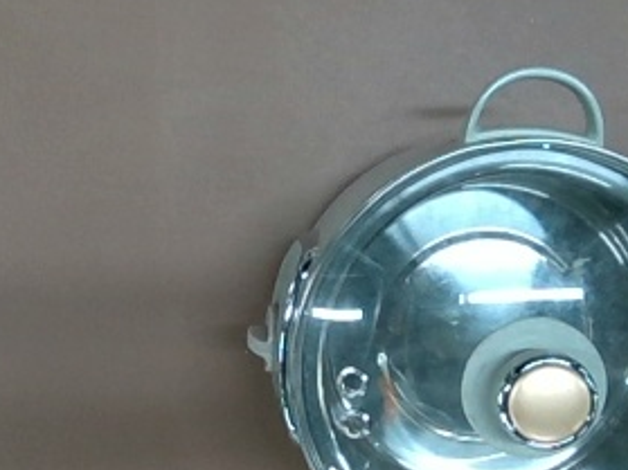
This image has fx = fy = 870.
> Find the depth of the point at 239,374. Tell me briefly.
The point at 239,374 sits 22.7 in from the camera.
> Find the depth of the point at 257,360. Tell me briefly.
The point at 257,360 sits 22.7 in from the camera.
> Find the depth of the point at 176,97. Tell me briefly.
The point at 176,97 sits 22.2 in from the camera.
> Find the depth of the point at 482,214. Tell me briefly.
The point at 482,214 sits 20.3 in from the camera.
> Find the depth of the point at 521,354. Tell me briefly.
The point at 521,354 sits 16.0 in from the camera.
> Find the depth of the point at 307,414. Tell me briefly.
The point at 307,414 sits 17.9 in from the camera.
